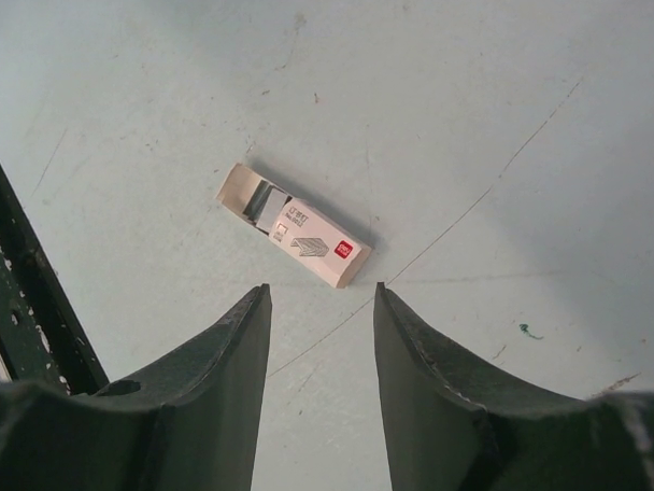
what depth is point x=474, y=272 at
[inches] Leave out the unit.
10.1
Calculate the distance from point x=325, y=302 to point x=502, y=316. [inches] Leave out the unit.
4.0
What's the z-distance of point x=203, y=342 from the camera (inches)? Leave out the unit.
3.8
